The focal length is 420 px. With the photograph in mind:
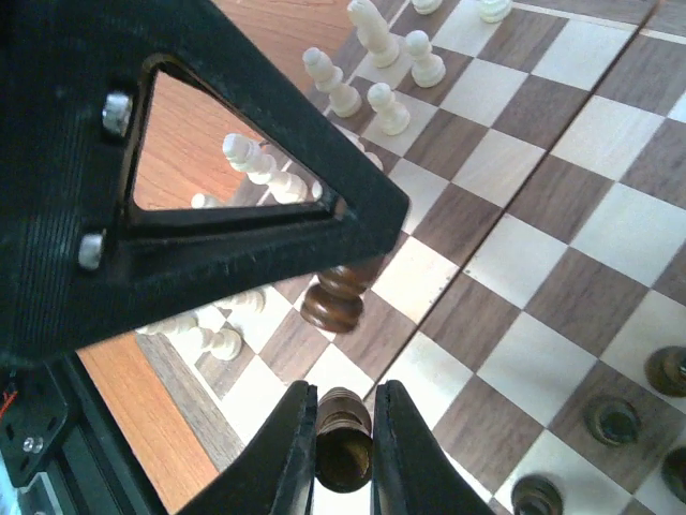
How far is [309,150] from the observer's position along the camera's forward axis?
0.079 meters

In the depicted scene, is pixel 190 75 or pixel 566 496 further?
pixel 566 496

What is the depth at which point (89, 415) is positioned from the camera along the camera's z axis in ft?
0.956

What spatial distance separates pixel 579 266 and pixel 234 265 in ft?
0.440

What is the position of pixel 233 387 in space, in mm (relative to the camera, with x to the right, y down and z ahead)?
(-55, 67, 212)

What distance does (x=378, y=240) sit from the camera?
98 millimetres

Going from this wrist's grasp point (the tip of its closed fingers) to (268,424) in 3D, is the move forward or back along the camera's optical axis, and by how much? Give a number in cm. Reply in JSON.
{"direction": "back", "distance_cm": 2.7}

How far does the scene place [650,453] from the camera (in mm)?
132

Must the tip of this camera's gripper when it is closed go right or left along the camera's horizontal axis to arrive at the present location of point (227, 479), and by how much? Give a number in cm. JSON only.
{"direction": "left", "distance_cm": 1.6}

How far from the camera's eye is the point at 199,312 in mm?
239

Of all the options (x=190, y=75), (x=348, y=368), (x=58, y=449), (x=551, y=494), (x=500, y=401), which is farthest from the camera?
(x=58, y=449)

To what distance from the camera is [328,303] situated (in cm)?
11.0

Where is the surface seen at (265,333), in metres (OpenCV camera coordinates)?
(-0.039, 0.039, 0.213)

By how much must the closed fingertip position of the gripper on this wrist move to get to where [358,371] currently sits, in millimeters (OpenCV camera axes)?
(6, 18, 88)

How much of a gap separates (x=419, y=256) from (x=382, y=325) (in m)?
0.035

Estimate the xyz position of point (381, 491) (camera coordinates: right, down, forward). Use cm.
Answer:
(0.7, 4.1, 7.3)

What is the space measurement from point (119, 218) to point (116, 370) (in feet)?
0.866

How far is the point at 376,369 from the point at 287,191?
0.100m

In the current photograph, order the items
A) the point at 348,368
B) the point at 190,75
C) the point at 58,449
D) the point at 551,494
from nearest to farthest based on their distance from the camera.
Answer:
the point at 190,75, the point at 551,494, the point at 348,368, the point at 58,449

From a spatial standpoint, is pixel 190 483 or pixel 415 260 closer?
pixel 415 260

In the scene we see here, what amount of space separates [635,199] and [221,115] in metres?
0.280

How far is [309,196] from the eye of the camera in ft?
0.749

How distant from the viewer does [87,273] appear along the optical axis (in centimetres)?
6.4

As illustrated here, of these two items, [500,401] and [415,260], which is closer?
[500,401]

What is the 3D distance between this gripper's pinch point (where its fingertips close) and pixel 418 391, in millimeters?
82

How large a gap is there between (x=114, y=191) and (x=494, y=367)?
0.144m

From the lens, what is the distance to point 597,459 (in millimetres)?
137
